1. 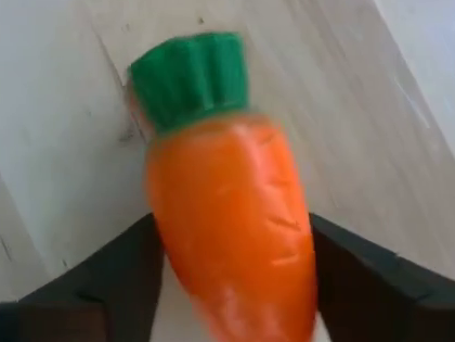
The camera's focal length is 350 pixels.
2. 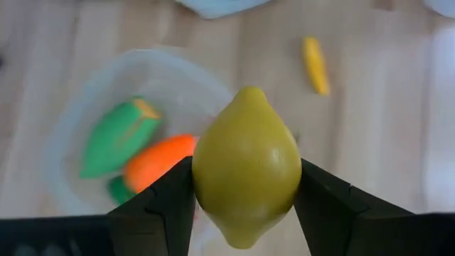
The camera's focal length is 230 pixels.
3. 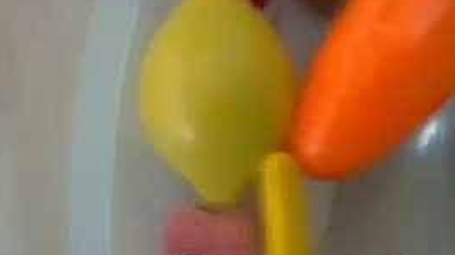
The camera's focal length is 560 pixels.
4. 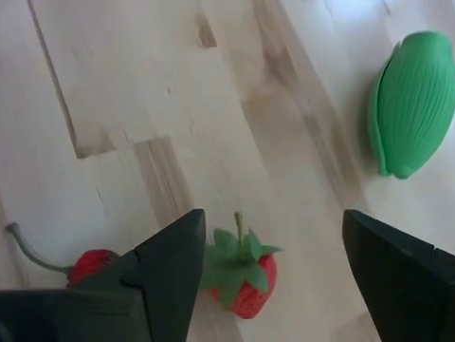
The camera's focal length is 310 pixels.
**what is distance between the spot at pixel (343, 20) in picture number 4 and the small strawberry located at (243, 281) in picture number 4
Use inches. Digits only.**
7.7

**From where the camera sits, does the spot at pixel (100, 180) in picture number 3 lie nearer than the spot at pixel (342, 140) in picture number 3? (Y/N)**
N.

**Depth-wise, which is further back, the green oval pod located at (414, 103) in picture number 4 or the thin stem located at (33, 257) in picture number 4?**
green oval pod

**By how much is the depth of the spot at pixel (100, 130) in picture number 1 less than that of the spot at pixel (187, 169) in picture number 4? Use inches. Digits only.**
2.1

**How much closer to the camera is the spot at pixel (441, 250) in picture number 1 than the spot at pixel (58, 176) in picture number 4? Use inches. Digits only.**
1.1

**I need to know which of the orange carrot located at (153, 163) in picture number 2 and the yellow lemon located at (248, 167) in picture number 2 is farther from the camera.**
orange carrot

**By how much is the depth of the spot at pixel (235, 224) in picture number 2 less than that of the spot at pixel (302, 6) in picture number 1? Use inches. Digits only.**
1.6

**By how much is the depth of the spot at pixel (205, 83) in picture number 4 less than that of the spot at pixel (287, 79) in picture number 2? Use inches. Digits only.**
3.0

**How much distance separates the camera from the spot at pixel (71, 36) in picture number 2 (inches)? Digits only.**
10.0

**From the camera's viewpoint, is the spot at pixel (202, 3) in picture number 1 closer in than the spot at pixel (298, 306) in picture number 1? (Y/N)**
N.

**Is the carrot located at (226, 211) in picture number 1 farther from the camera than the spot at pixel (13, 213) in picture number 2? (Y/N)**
N.

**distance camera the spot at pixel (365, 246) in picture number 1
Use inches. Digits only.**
3.2

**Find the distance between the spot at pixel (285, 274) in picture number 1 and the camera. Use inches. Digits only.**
3.3

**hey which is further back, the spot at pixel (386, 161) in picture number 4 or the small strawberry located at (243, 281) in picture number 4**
spot at pixel (386, 161) in picture number 4

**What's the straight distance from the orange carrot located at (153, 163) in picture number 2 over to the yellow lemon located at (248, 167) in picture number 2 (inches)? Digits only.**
6.1

